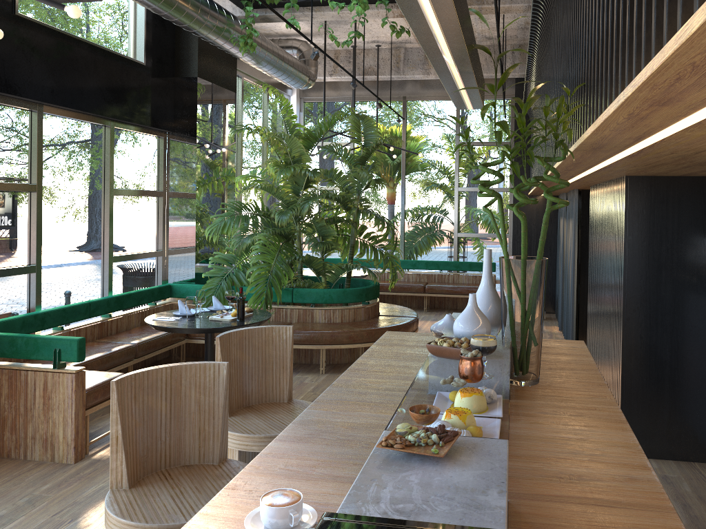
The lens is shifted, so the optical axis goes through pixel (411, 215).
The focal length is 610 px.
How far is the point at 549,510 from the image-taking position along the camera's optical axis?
1.47 m

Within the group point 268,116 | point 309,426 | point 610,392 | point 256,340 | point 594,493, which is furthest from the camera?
point 268,116

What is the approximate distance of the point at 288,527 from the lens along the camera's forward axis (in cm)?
133

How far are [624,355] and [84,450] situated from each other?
384 cm

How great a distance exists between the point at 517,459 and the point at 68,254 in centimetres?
535

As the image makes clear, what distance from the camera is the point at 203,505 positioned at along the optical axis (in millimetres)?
2146

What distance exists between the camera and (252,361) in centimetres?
325

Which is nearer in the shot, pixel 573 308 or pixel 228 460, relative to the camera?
pixel 228 460

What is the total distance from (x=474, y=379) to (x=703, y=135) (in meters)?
1.11

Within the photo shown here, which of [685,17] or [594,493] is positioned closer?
[685,17]

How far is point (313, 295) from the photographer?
22.5ft

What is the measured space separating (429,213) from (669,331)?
6.91 meters

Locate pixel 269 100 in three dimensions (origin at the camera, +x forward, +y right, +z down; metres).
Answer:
(10.42, -2.41, -1.95)

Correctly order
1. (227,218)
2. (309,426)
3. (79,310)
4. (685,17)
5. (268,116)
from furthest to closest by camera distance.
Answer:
(268,116) > (227,218) > (79,310) > (309,426) > (685,17)

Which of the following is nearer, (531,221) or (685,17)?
(685,17)

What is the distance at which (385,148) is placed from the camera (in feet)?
36.6

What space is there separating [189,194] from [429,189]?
4.82 metres

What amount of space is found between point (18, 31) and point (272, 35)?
4927mm

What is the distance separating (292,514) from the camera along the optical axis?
132cm

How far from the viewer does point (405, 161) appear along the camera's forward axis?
11.0 meters

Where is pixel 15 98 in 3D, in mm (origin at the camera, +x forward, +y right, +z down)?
(5041, -3262, -968)

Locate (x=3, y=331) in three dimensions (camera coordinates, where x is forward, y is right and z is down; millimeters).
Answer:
(4792, -3190, 910)

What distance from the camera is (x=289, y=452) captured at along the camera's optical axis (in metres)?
1.78
